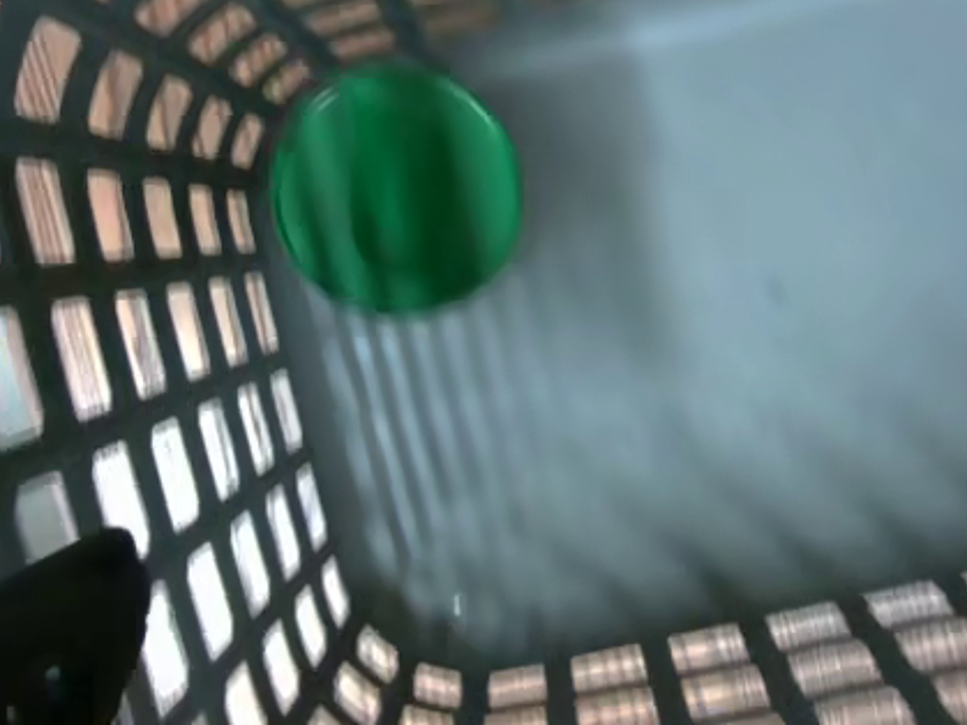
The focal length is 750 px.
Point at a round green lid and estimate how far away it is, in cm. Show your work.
Pixel: (393, 160)
Opposite edges: (396, 63), (396, 310)
Apparent span = 310 - 63 = 247 px
Real span: about 6.4 cm
Depth = focal length * real span / apparent span = 750 * 6.4 / 247 = 19.4 cm
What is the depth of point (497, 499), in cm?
28.9
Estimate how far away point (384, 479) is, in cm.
28.9
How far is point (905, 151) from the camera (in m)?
0.274
